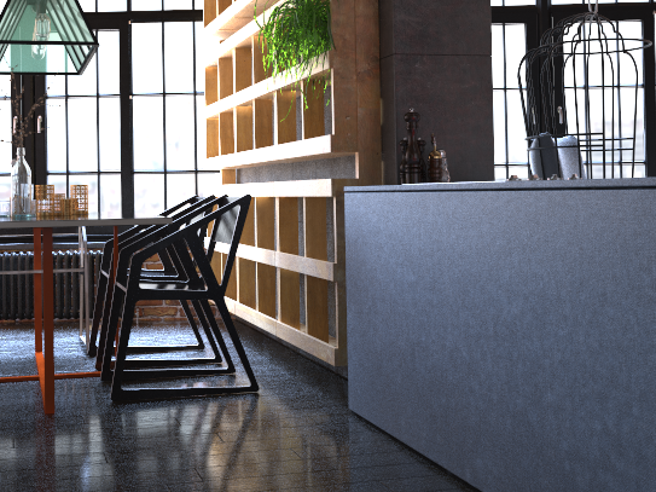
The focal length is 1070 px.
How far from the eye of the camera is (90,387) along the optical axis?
4638 mm

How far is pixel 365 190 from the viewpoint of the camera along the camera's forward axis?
3.77 m

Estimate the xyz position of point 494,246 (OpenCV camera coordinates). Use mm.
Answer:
(430, -2, 2797)

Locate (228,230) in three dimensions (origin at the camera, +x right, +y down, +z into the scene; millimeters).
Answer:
(-426, -68, 4593)

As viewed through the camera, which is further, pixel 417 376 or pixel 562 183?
pixel 417 376

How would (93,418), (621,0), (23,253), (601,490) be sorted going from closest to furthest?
(601,490)
(93,418)
(23,253)
(621,0)

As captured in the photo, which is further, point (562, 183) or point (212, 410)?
point (212, 410)

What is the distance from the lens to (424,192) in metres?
3.24

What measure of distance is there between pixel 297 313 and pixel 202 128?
1569 inches

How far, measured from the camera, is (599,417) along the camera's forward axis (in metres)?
2.34

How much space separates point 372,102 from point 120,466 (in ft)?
5.63

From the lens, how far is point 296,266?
469cm

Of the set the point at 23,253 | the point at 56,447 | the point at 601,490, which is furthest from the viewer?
the point at 23,253

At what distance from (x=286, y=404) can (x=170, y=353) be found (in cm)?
151

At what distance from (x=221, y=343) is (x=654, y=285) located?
9.94ft

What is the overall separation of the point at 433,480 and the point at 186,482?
70cm

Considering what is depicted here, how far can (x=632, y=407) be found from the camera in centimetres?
222

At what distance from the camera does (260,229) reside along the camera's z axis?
5.50 m

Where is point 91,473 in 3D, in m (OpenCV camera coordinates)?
(-0.71, 0.67, 3.22)

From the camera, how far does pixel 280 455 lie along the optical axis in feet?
11.2

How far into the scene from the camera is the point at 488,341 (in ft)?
9.37

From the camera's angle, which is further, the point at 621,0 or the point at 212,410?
the point at 621,0

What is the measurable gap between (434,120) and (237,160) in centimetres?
195
